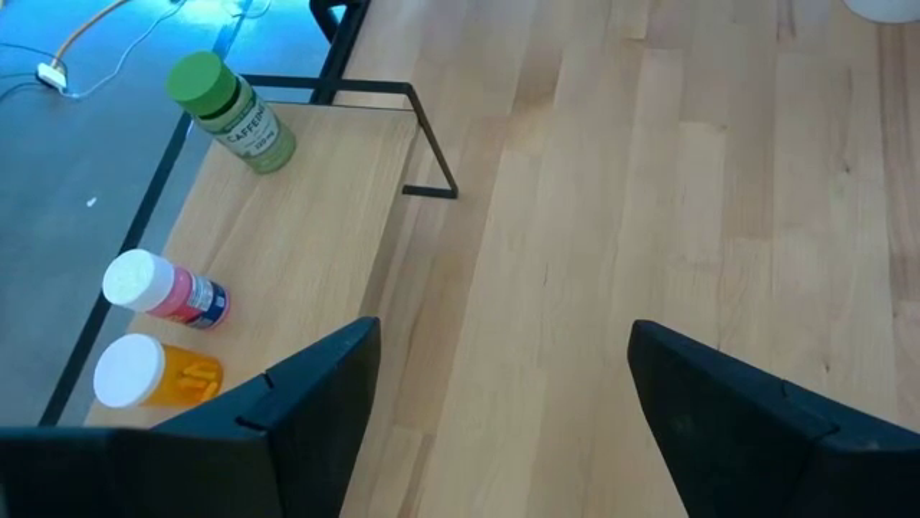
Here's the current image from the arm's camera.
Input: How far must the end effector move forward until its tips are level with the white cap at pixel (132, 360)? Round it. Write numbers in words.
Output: Fifteen centimetres
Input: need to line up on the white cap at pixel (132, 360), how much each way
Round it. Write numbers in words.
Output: Left by twenty-two centimetres / down by ten centimetres
